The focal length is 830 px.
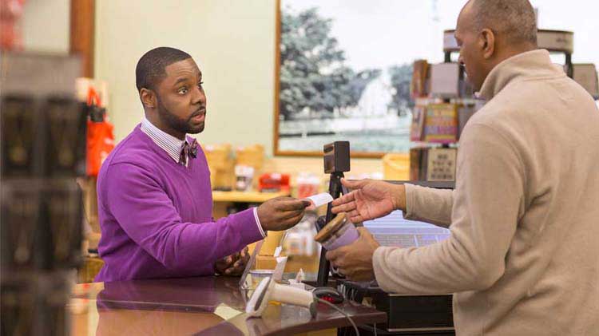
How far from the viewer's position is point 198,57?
870cm

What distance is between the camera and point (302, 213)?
2641mm

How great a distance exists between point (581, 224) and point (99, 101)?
6.46 m

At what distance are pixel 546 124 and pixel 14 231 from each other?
4.43 feet

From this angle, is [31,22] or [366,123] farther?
[366,123]

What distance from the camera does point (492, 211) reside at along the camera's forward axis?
187 cm

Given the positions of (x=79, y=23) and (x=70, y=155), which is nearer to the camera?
(x=70, y=155)

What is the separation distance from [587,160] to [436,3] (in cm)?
681

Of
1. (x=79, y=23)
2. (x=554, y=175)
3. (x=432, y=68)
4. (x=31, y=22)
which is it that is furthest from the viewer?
(x=79, y=23)

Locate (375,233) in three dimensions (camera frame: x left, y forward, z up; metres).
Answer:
(-0.26, 2.84, -0.22)

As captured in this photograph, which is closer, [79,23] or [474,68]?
[474,68]

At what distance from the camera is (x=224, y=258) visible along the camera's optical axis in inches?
117

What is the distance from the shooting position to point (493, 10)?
80.7 inches

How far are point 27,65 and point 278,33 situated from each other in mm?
7844

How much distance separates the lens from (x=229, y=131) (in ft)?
28.4

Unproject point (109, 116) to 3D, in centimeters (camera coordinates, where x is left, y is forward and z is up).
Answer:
(202, 878, 55)

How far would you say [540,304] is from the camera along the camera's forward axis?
6.39ft

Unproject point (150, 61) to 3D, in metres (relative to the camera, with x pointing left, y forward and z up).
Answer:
(0.55, 3.05, 0.39)

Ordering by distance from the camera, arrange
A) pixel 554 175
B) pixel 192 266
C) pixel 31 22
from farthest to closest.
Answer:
pixel 192 266 → pixel 554 175 → pixel 31 22

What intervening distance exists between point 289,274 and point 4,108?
87.6 inches

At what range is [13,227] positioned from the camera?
91 cm

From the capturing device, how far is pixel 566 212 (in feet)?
6.31

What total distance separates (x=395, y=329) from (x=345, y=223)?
54 centimetres
